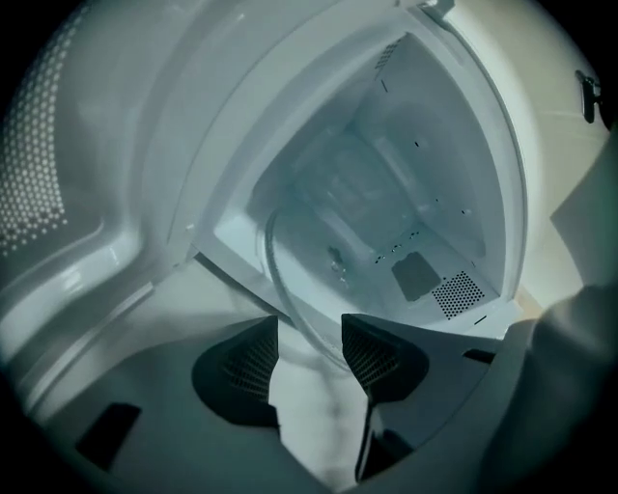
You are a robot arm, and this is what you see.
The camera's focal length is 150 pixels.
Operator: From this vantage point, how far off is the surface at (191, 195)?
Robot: 6.0 cm
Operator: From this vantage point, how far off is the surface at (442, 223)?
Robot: 22.6 cm
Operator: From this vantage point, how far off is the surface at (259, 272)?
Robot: 11.1 cm
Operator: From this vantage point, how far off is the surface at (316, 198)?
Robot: 32.0 cm
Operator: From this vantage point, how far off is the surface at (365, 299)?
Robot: 21.7 cm
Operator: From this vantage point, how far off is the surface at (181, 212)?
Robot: 6.2 cm
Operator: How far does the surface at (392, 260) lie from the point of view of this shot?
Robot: 31.4 cm
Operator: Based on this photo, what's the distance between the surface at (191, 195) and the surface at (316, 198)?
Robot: 28.2 cm
